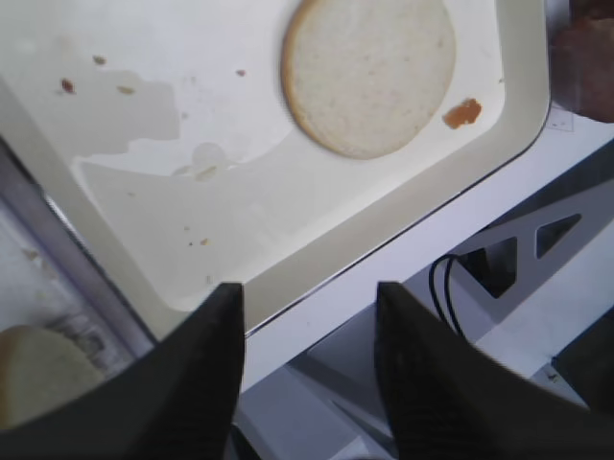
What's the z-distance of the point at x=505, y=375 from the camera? Depth: 7.5 cm.
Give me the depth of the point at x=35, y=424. Somewhere near 6.0 cm.
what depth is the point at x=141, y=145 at The depth is 19.7 cm.
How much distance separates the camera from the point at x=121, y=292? Roughly 19.6 cm from the viewpoint.
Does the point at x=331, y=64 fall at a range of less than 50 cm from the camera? Yes.
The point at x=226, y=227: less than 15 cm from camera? No.
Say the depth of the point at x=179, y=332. Around 9.1 cm.
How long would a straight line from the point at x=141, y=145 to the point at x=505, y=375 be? I get 16.7 cm.
